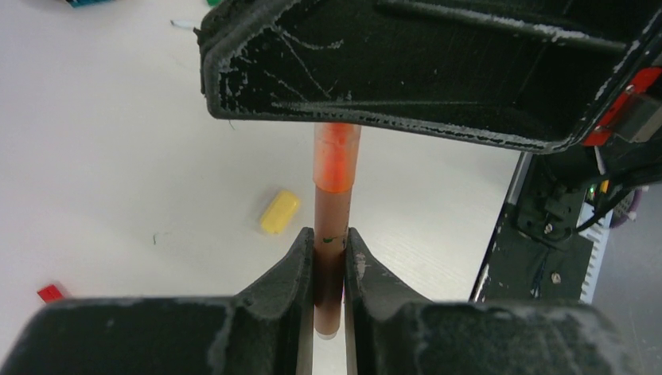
Which is farther out, pixel 332,287 or pixel 438,175? Answer in a sentence.
That would be pixel 438,175.
is pixel 254,263 closer than 14 centimeters to the camera
Nope
Say the depth of pixel 113,13. Give it in cm. A rough figure will do. Tell me briefly.
Approximately 37 centimeters.
Next: pixel 299,115 or pixel 79,286, which is closer to the camera? Answer in a sentence.
Pixel 299,115 is closer.
How far away from the viewer does pixel 290,299 sit, in cm? A rough figure will do. Answer in a sentence.
Its depth is about 7 centimeters.
Can you estimate how far pixel 79,286 is from pixel 290,299, in cm? A rough figure will do. Tell me briefly.
Around 32 centimeters.
